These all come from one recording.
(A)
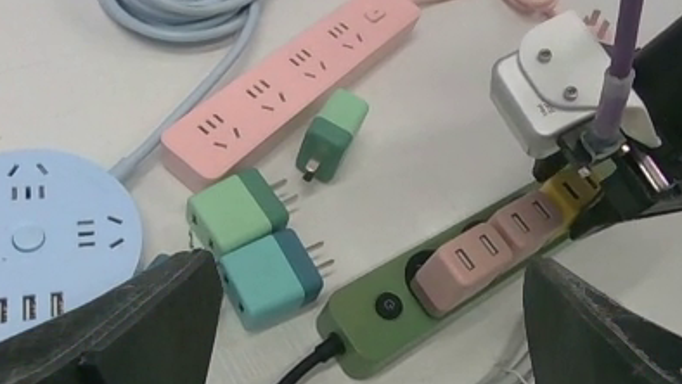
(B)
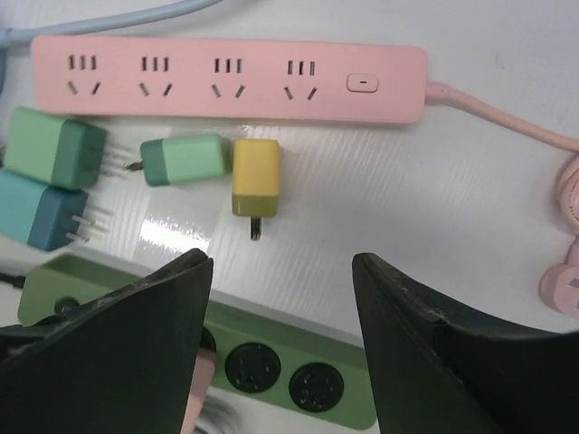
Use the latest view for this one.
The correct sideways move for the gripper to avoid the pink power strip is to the right.
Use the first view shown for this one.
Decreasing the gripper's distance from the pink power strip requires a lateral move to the left.
